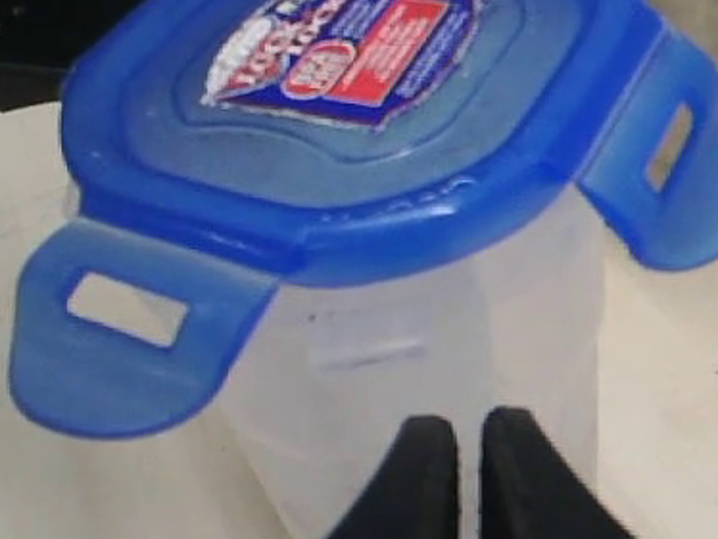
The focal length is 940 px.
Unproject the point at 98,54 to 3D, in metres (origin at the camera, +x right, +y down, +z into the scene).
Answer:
(-0.040, -0.033, 0.149)

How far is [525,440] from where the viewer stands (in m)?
0.10

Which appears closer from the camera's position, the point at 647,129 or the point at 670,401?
the point at 647,129

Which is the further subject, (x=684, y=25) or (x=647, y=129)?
(x=684, y=25)

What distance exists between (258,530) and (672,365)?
5.34 inches

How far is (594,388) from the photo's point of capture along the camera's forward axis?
290mm

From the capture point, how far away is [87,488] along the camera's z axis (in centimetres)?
30.6

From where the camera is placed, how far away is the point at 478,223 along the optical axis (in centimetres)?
11.3

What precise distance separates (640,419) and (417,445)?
0.19m

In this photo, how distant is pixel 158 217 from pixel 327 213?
2.3 cm

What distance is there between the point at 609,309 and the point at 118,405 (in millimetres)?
219

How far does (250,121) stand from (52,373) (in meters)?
0.04

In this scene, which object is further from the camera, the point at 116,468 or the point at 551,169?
the point at 116,468

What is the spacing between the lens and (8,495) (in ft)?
1.02

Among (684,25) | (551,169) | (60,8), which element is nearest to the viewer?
(551,169)

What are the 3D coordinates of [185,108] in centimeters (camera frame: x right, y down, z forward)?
(-2.5, -2.3, 13.8)

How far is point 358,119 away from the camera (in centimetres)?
12.6

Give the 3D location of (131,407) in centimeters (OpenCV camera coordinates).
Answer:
(-2.9, 1.8, 12.3)

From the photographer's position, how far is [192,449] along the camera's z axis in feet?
1.01

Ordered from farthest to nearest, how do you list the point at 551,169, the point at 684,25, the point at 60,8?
the point at 684,25, the point at 60,8, the point at 551,169

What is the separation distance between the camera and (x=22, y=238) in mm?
406

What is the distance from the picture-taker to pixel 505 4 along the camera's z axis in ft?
0.44
